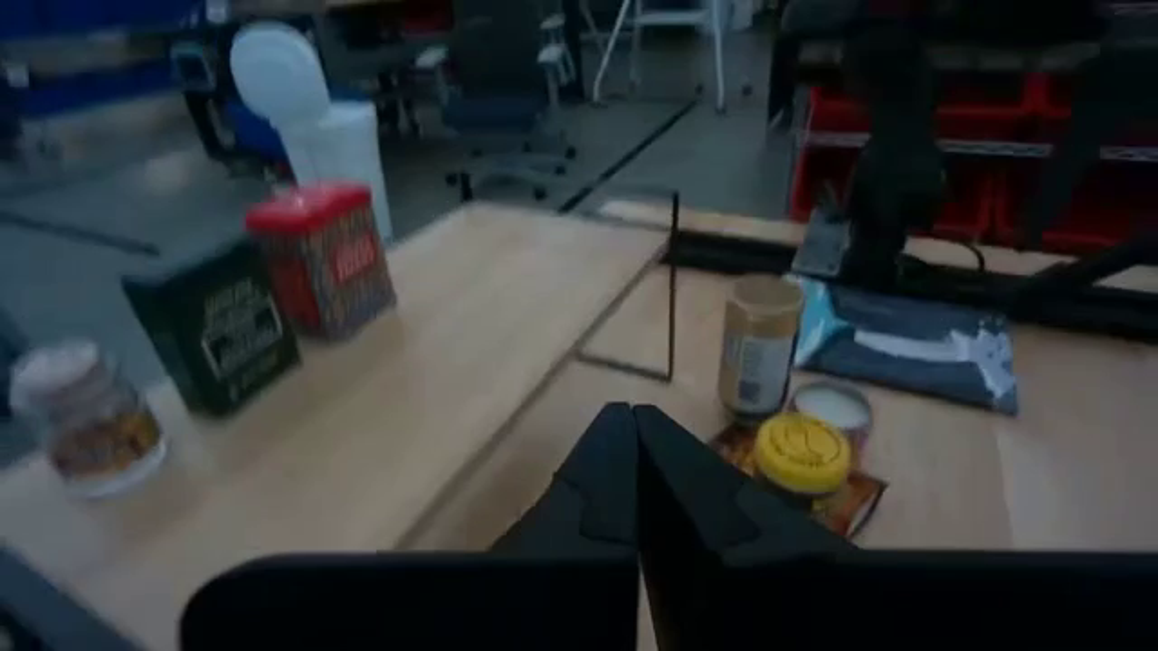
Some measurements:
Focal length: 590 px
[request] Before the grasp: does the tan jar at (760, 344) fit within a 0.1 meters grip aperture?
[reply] Yes.
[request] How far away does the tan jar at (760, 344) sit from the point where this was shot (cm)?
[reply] 43.9
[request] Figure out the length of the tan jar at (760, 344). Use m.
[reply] 0.119
